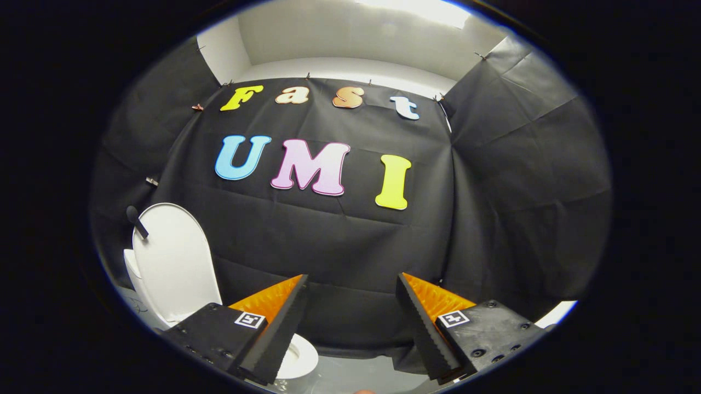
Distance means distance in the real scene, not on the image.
Question: I'd like to know the distance between the spot at pixel 287,85 and the spot at pixel 386,117.
Answer: 80.9 centimetres

Question: Depth reading at the spot at pixel 260,81?
Answer: 98.5 centimetres

Question: The spot at pixel 476,203: more than 140 centimetres from the lens or not?
Answer: No

Question: Say whether the spot at pixel 253,278 sits closer to the lens than the spot at pixel 326,76 does.
Answer: Yes

Question: How far does the spot at pixel 386,117 lie from the point of view of this shot?
Answer: 92.4 centimetres

Question: What's the spatial distance between the spot at pixel 253,278 and the spot at pixel 476,203?
Answer: 110.4 centimetres

Question: Can you tell if the spot at pixel 287,85 is more than 60 centimetres away from the camera?
Answer: Yes

Question: What's the camera depth reading for the spot at pixel 426,173?
Answer: 85.6 centimetres

